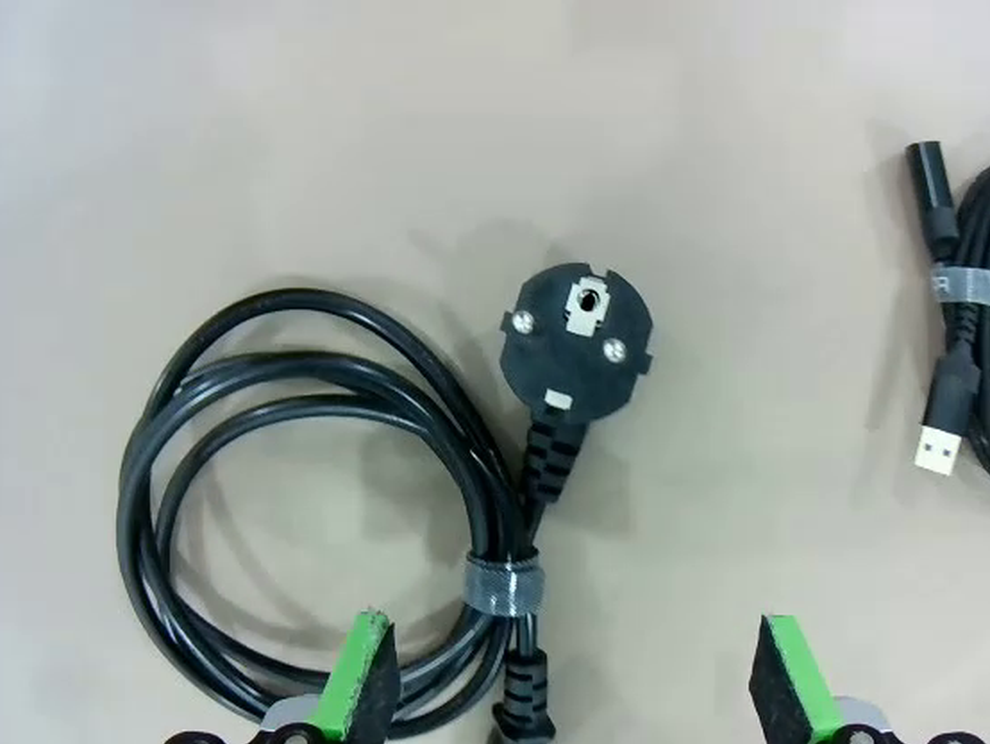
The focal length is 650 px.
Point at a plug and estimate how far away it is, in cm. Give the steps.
Pixel: (579, 326)
Edges: (510, 382), (635, 382)
Span in the image = 635 − 510 = 125 px
Real span ≈ 2.8 cm
Depth = focal length × real span / span in the image = 650 × 2.8 / 125 = 14.6 cm
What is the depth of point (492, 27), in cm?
15.2
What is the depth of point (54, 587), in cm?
18.0
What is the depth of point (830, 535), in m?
0.191
